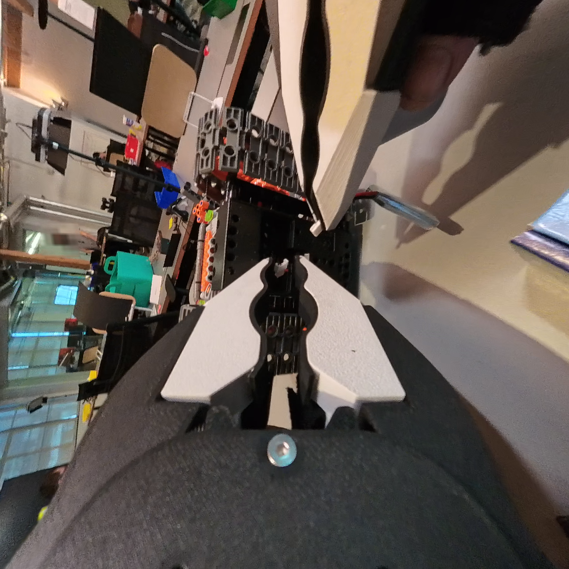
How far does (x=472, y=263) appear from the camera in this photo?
0.14 metres

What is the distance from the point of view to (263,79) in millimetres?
365

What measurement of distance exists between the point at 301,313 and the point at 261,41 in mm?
1688

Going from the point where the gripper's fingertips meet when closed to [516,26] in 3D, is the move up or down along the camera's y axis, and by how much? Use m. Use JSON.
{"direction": "up", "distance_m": 0.057}

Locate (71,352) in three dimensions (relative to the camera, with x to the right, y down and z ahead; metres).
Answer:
(-4.375, 1.389, 4.898)

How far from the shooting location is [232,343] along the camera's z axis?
7.9 centimetres

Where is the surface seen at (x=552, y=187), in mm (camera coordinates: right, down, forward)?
(138, -50, 123)

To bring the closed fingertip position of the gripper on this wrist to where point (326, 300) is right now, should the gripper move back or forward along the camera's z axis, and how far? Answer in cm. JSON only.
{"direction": "back", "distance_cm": 5.4}

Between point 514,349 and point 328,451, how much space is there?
13.9 cm

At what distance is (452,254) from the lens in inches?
6.06

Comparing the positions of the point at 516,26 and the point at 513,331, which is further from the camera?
the point at 513,331

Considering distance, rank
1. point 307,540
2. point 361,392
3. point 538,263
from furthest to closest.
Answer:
point 538,263 → point 361,392 → point 307,540

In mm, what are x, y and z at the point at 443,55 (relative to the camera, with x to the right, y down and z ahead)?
(49, -71, 74)

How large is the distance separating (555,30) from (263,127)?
6.40 inches

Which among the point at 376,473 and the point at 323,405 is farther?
the point at 323,405

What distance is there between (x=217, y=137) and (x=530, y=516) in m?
0.25

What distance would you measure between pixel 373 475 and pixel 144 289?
2.21 metres

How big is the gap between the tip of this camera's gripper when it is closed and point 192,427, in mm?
109

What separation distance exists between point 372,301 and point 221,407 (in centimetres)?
15.8

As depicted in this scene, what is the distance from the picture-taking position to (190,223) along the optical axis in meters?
1.49

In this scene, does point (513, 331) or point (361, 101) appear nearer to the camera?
point (361, 101)

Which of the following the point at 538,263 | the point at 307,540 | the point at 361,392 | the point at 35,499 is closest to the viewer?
the point at 307,540

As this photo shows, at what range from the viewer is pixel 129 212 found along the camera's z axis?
2.23m

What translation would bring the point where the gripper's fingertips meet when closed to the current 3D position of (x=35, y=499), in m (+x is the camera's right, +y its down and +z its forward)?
(-4.229, 3.661, 3.897)

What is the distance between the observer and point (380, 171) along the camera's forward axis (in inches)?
7.77

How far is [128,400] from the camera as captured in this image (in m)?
0.06

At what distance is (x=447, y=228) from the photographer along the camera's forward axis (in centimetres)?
15.7
